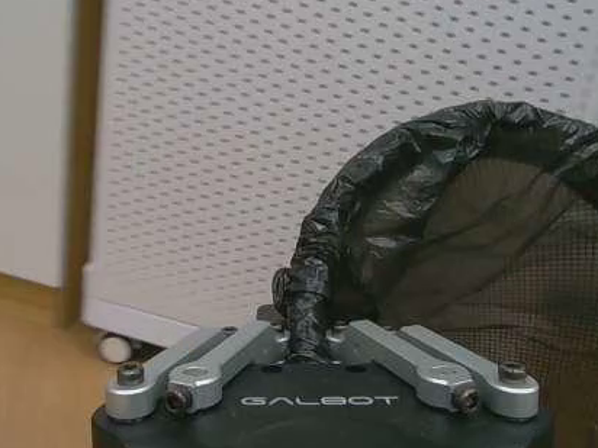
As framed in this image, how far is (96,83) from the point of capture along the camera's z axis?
2.406 feet

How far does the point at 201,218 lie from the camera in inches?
27.25

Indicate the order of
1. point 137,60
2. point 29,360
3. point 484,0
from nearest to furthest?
1. point 484,0
2. point 137,60
3. point 29,360

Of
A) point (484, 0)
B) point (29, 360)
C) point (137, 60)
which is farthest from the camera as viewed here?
point (29, 360)

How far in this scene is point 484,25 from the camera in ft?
1.839

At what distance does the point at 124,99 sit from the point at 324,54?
0.246 metres

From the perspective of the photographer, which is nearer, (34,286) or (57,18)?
(57,18)

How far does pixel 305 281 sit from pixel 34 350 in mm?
743

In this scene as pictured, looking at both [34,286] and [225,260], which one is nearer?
[225,260]

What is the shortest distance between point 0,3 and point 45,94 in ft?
0.417

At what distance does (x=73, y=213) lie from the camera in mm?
771

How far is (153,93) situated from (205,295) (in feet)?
0.844

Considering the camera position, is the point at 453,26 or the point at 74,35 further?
the point at 74,35

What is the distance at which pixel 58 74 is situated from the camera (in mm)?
701

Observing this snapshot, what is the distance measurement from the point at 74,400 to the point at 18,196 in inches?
11.26

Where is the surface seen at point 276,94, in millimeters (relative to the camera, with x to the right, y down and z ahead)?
(-25, -143, 625)

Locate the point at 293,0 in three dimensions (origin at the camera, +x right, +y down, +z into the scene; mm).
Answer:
(-5, -236, 590)

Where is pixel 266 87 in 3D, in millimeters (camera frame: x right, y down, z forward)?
(-36, -151, 625)

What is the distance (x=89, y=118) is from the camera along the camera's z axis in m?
0.750

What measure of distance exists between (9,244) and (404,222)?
74.0 centimetres

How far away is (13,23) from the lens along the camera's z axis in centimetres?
69.4

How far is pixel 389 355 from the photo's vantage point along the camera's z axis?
0.503 ft

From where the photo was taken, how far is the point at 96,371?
788 mm
